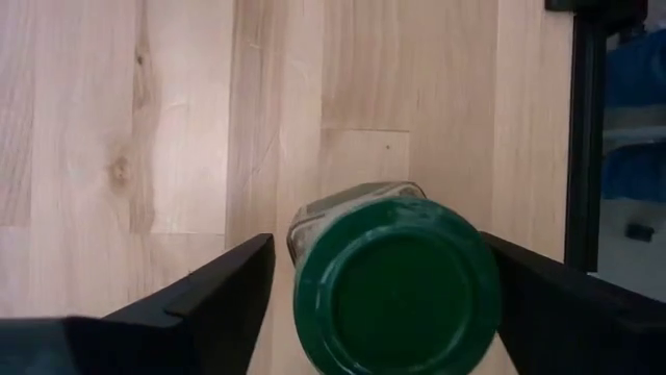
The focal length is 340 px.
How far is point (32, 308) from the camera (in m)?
0.163
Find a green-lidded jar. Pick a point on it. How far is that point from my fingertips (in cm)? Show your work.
Where the fingertips would meet: pixel (366, 250), depth ≈ 11.0 cm
Green-lidded jar: pixel (393, 281), depth ≈ 7.0 cm
Forward = object depth − fingertip depth = 7.0 − 11.0 = -4.0 cm
Right of the fingertips ≈ 0.2 cm
Down from the fingertips ≈ 0.0 cm
Distance = √(forward² + right² + down²) = √((-4.0)² + 0.2² + 0.0²) = 4.0 cm
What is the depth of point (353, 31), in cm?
17.6
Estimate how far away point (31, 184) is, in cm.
16.2
